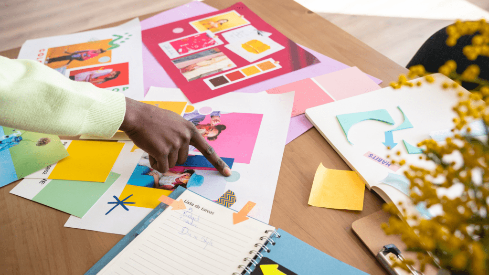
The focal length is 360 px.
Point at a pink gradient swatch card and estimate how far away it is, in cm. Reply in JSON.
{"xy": [327, 89], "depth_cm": 59.3}
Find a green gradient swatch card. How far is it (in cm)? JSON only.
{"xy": [64, 193], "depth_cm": 45.0}
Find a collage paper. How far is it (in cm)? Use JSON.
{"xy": [202, 179], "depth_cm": 45.8}
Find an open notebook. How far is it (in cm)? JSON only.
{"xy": [212, 246], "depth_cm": 37.9}
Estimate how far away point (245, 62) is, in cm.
66.4
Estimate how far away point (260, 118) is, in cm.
54.0
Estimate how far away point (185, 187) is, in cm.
45.0
